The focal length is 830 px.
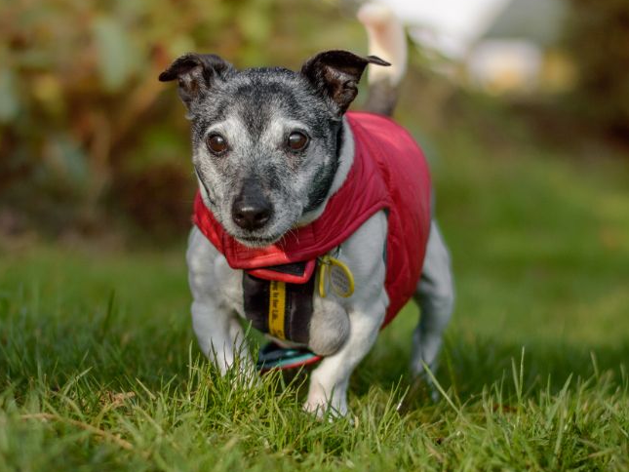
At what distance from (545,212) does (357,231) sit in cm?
832

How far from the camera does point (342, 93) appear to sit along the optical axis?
3.04 m

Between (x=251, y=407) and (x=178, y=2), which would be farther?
(x=178, y=2)

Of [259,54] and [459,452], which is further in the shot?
[259,54]

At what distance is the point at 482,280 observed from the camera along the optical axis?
7.28 m

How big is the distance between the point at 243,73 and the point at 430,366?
1.50 m

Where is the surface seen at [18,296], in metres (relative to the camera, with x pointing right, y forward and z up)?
(-1.38, 3.89, -0.28)

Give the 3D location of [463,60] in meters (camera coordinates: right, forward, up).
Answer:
(1.59, 8.83, 1.87)

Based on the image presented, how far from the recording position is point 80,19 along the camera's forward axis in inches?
247

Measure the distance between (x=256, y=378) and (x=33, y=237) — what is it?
438 cm

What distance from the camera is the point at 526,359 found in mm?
3908

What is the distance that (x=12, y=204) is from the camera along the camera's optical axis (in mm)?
7002

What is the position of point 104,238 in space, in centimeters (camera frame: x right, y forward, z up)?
(-180, 717, -2)

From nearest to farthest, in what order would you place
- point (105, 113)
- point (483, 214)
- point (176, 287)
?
point (176, 287) → point (105, 113) → point (483, 214)

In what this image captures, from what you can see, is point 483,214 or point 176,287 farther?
point 483,214

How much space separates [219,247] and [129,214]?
479cm

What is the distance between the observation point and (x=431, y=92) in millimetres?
10141

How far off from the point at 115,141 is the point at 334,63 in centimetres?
457

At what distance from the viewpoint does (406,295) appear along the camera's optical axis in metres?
3.28

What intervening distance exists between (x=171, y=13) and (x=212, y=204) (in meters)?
4.13

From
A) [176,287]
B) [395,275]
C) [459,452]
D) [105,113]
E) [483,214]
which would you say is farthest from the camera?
[483,214]

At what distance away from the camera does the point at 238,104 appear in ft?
9.53

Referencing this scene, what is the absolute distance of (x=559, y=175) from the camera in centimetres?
1283
